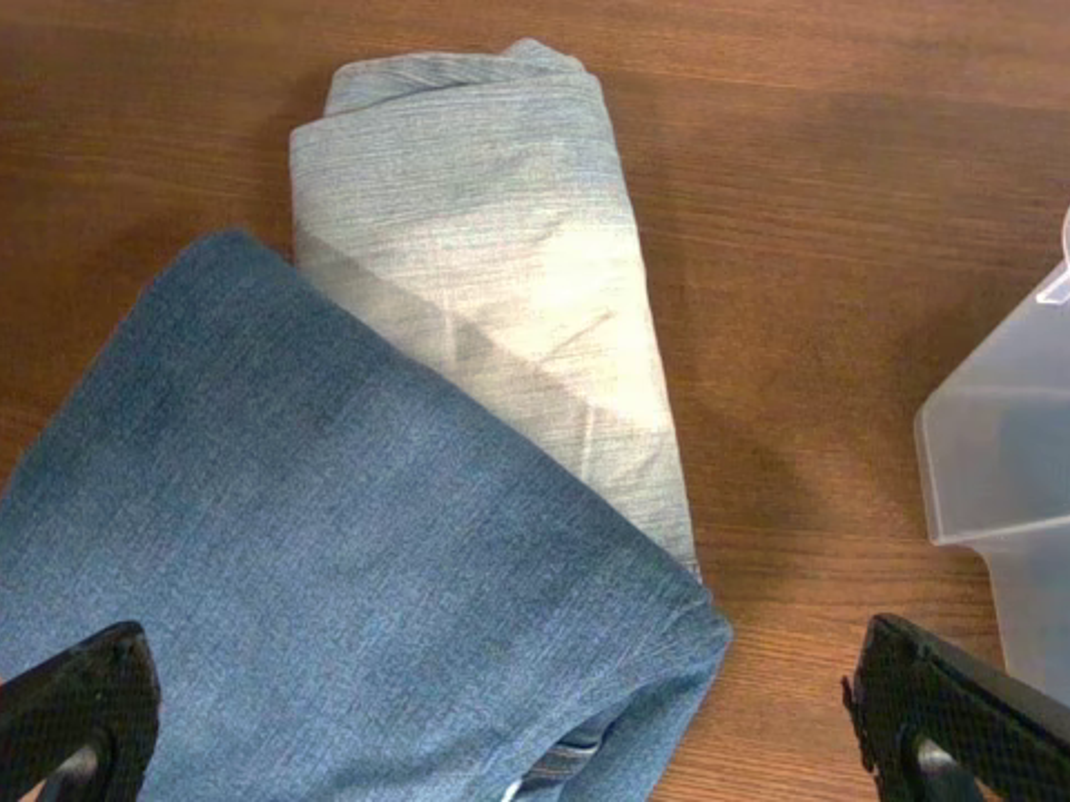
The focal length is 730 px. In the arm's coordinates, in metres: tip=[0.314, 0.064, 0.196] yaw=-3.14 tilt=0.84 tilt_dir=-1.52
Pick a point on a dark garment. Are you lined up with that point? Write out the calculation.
Dark garment: pixel (413, 613)
Where the gripper would land if it went straight down: (529, 677)
Error right in the picture ≈ -0.036 m
Error up in the picture ≈ 0.018 m
Picture right, in the arm's axes = (cos(yaw), sin(yaw)) = (cos(-3.14), sin(-3.14)) = (-1.000, -0.002)
Picture up, in the arm's axes = (-sin(yaw), cos(yaw)) = (0.002, -1.000)
Move = error right × picture right + error up × picture up = -0.036 × (-1.000, -0.002) + 0.018 × (0.002, -1.000) = (0.036, -0.018) m
Goal = tip + move = (0.314, 0.064) + (0.036, -0.018) = (0.350, 0.046) m
Length of the move = √(0.036² + (-0.018)²) = 0.040 m
Lined up (within 0.02 m)? 0.040 ≥ 0.02, so no
